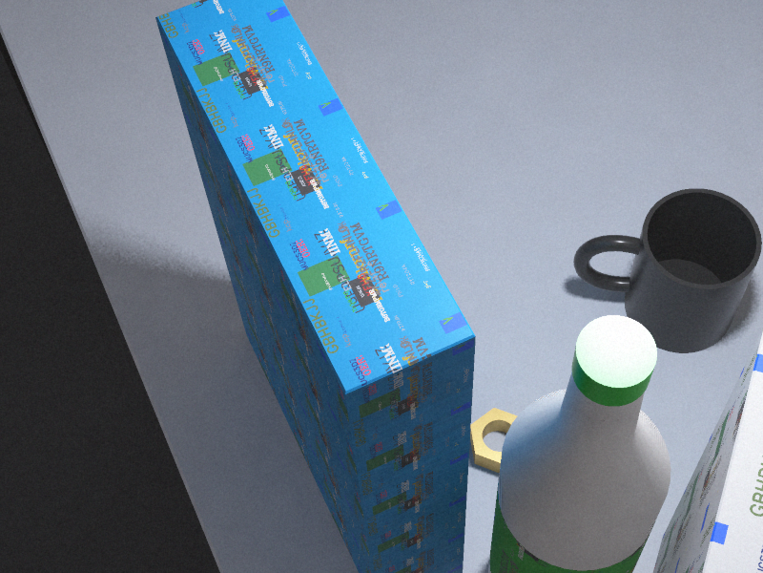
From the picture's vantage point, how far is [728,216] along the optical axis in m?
0.776

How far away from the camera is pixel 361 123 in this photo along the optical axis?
90.5 centimetres

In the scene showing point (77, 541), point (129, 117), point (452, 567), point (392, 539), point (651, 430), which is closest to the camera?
point (651, 430)

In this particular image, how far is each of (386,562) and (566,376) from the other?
0.664 ft

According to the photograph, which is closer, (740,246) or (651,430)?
(651,430)

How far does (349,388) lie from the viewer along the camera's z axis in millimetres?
468

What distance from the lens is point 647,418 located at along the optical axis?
0.564 m

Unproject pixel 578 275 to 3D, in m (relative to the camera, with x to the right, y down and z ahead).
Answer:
(0.123, -0.007, 0.803)

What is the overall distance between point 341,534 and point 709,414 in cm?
23.7

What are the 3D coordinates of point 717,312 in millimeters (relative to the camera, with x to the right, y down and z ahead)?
(200, 16, 765)

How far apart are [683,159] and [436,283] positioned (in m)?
0.441

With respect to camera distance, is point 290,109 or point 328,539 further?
point 328,539

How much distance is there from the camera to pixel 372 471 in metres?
0.543

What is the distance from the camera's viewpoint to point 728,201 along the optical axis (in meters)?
0.765

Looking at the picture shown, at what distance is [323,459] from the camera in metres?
0.662

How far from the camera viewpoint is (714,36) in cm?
93.0

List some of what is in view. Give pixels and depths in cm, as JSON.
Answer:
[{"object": "mug", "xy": [690, 252], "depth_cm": 82.7}]

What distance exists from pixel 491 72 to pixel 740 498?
0.503 meters
